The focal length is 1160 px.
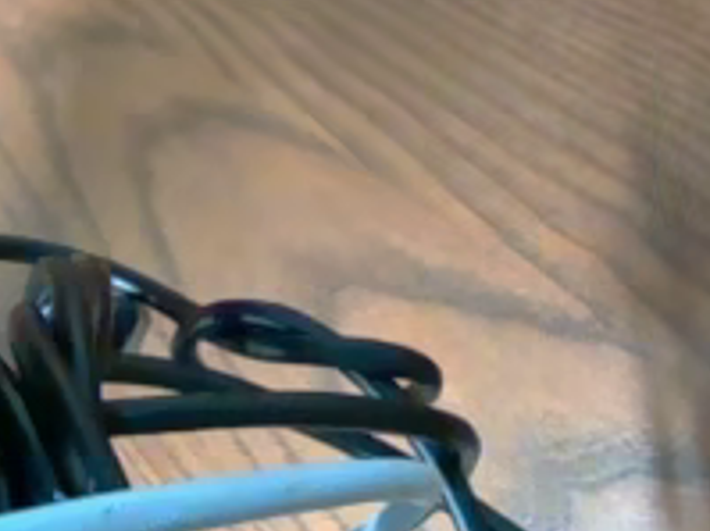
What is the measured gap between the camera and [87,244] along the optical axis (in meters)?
0.425

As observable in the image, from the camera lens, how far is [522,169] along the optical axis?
304 millimetres

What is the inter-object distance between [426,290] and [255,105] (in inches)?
4.00

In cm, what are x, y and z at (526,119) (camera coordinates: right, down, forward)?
(4.6, -3.9, 30.7)

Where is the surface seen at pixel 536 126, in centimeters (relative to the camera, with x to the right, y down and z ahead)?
(4.9, -3.7, 30.4)

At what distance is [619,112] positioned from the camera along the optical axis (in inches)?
11.34

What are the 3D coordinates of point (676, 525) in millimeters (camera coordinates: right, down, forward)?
(71, 57, 257)

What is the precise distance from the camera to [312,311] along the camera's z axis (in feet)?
1.128

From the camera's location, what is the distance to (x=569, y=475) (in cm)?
27.7

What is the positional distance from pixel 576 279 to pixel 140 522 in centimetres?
20.3

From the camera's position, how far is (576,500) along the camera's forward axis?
27.4cm

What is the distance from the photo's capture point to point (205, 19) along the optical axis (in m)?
0.409

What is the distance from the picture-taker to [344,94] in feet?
1.162

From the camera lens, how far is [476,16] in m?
0.326

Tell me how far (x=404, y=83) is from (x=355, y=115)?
0.79 inches
